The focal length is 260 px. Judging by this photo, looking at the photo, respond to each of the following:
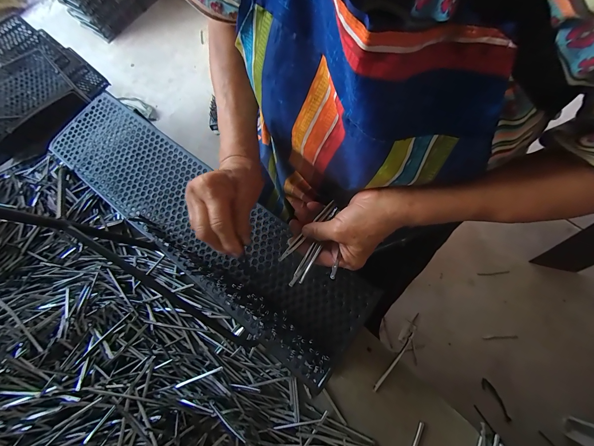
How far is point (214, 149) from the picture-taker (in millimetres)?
1165

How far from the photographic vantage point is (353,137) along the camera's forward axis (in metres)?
0.21

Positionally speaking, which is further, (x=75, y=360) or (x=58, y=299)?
(x=58, y=299)

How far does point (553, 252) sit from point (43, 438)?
1282 millimetres

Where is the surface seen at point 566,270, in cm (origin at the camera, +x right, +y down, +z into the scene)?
(92.8, 16.3, 88.1)

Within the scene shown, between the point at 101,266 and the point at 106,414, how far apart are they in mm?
229

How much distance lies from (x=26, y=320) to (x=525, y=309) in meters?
1.30

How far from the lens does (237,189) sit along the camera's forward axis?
0.892 feet

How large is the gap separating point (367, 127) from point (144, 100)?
1519 millimetres

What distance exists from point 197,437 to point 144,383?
0.339 ft

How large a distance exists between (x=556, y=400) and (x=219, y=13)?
4.231ft

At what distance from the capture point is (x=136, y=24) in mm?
1512

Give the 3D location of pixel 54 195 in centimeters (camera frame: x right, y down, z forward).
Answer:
(-47.5, -5.3, 50.1)

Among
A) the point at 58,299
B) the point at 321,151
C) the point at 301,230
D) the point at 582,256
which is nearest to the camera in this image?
the point at 321,151

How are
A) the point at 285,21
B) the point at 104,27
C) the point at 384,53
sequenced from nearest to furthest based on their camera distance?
the point at 384,53 → the point at 285,21 → the point at 104,27

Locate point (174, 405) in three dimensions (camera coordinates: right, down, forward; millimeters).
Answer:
(-165, 246, 345)

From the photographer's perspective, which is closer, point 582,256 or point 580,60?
point 580,60

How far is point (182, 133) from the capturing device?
46.92 inches

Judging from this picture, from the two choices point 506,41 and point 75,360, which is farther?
point 75,360

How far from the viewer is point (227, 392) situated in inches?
14.23

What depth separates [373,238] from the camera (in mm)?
268

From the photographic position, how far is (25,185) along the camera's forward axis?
53.1 centimetres

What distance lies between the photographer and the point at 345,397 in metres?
0.37
